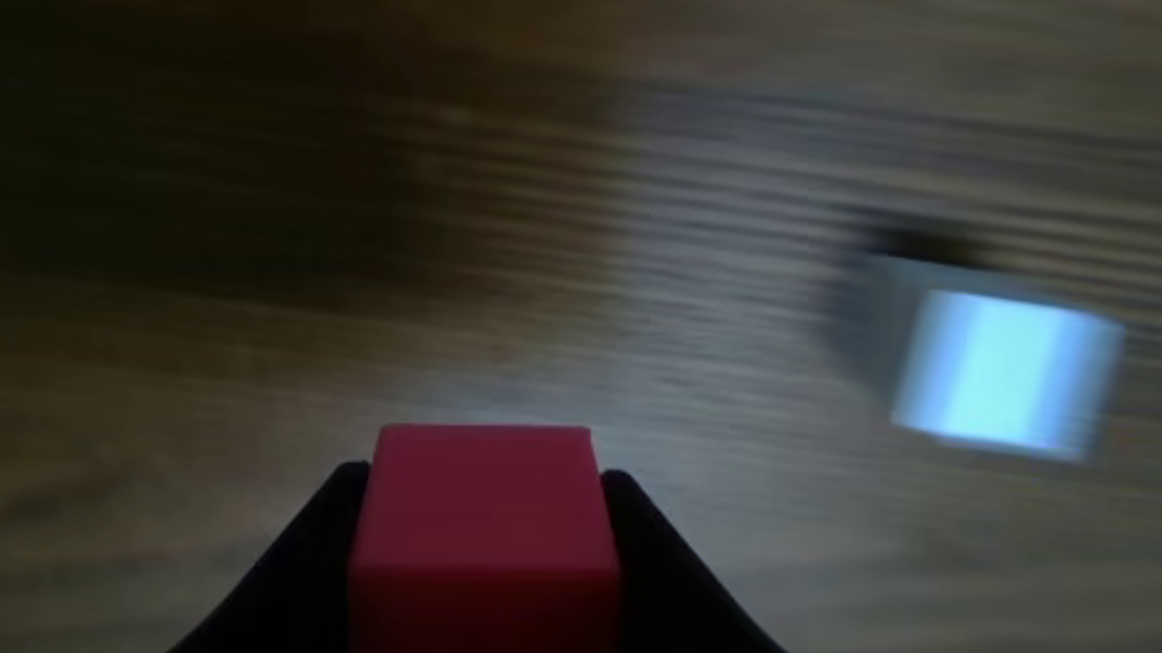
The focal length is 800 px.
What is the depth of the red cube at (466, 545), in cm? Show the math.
True size ≈ 2.4 cm
Opposite edges: (354, 545), (611, 545)
Size in pixels = 611 - 354 = 257 px
Distance from the camera = focal length * true size / size in pixels = 800 * 2.4 / 257 = 7.5 cm
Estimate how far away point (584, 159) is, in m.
0.146
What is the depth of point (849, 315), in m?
0.154
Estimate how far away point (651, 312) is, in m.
0.152
